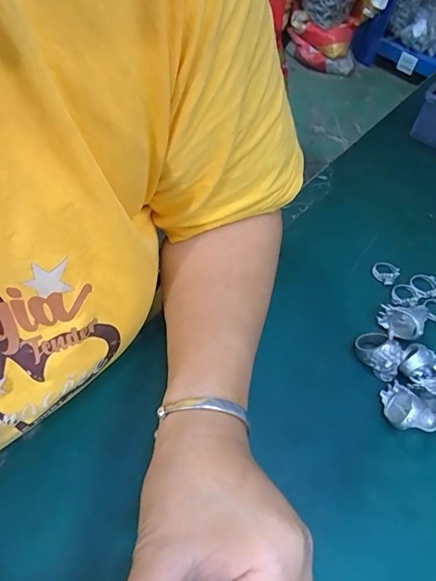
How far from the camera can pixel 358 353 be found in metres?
0.30

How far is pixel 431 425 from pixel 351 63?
2.46m

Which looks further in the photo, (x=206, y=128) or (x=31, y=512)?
(x=31, y=512)

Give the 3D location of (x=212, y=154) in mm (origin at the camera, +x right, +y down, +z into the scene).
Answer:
(-3, -69, 202)

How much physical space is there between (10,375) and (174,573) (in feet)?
0.42

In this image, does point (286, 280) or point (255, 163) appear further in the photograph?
point (286, 280)

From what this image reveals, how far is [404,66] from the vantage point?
7.892 ft

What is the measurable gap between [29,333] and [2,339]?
0.51 inches

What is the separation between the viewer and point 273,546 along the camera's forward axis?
5.88 inches

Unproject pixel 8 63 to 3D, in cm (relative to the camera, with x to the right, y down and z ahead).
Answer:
(-6.8, -7.3, 12.9)

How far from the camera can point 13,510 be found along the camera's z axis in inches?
9.47

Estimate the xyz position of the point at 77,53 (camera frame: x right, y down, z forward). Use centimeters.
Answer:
(-4.9, -8.3, 14.0)

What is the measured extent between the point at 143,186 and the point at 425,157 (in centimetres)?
38.7

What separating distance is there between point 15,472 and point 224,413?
151mm

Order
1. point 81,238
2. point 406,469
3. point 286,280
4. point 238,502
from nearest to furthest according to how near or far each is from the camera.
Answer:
1. point 238,502
2. point 81,238
3. point 406,469
4. point 286,280

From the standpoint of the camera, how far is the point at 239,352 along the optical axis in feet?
0.74

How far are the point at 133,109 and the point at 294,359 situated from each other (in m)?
0.21

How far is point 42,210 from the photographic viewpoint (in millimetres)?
162

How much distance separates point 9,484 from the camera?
0.25m

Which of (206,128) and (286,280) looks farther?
(286,280)

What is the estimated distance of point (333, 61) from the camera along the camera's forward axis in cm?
228.6

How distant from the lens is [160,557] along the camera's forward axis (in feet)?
0.51

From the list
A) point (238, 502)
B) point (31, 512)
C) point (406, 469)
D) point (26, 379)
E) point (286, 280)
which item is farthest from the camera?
point (286, 280)
